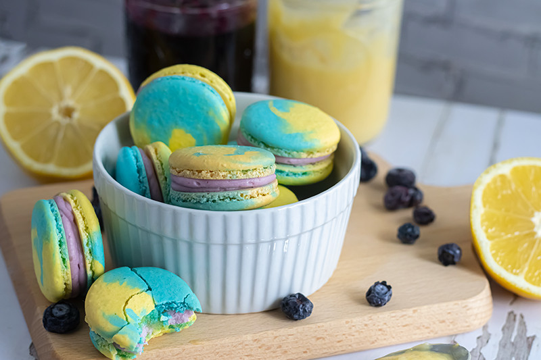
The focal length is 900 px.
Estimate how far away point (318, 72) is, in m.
0.48
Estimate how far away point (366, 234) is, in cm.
41.3
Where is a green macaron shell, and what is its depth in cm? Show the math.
Pixel: (225, 198)
Opposite edges: (171, 201), (276, 196)
Apparent span = √((276 - 171)² + (201 - 196)²) = 105 px
Actual span ≈ 3.9 cm
Depth = focal length · actual span / apparent span = 900 · 3.9 / 105 = 33.4 cm
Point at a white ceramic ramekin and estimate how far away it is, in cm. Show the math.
Pixel: (229, 236)
Opposite edges: (103, 218), (341, 242)
Apparent span = √((341 - 103)² + (242 - 218)²) = 239 px
Actual span ≈ 9.2 cm
Depth = focal length · actual span / apparent span = 900 · 9.2 / 239 = 34.6 cm
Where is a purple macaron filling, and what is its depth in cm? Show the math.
Pixel: (218, 183)
Opposite edges: (171, 184), (275, 177)
Apparent span = √((275 - 171)² + (184 - 177)²) = 104 px
Actual span ≈ 3.9 cm
Depth = focal length · actual span / apparent span = 900 · 3.9 / 104 = 33.8 cm
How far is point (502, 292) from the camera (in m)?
0.39
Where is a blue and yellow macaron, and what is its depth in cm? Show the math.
Pixel: (137, 309)
Opposite edges: (88, 325), (191, 291)
Apparent span = √((191 - 88)² + (325 - 291)²) = 108 px
Actual span ≈ 3.9 cm
Depth = focal length · actual span / apparent span = 900 · 3.9 / 108 = 32.5 cm
